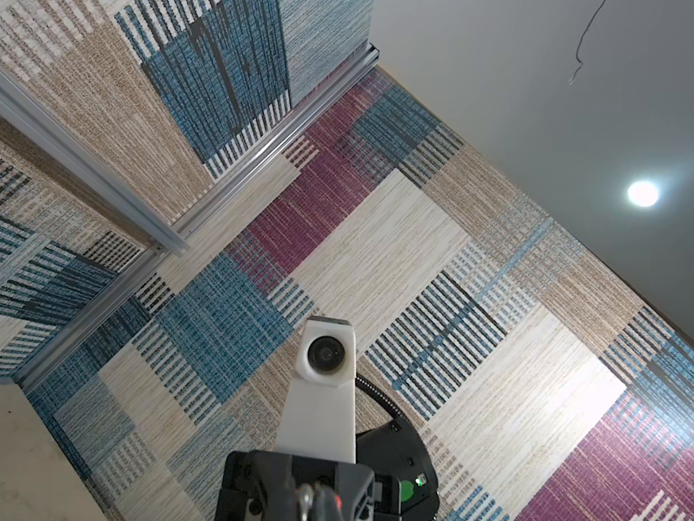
Question: What is the distance between the camera and pixel (x=325, y=237) in millimetres? Number only.
Answer: 837

Question: Quick one: pixel (x=74, y=500) nearer the lens than pixel (x=248, y=273)?
Answer: yes

Question: Of the two, pixel (x=302, y=364) and pixel (x=150, y=260), which one is farther back?
Answer: pixel (x=150, y=260)

Question: Please determine how far apart pixel (x=150, y=260) and pixel (x=74, y=500) are. [millimetres] Number only.
Answer: 409

Question: Judging from the image, how far is pixel (x=302, y=364) from pixel (x=248, y=273) in millimetres? Number only.
Answer: 601

